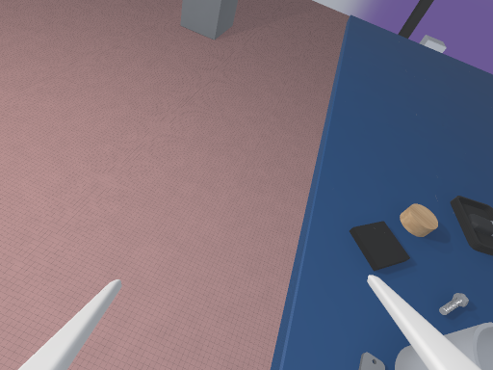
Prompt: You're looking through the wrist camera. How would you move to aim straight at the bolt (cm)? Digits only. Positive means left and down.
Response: (-23.1, +15.2)

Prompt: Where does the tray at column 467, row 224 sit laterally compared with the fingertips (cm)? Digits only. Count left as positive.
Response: -32.2

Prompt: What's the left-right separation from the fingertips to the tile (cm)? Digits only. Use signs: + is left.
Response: -16.1

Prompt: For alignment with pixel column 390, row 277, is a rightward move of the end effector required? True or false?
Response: True

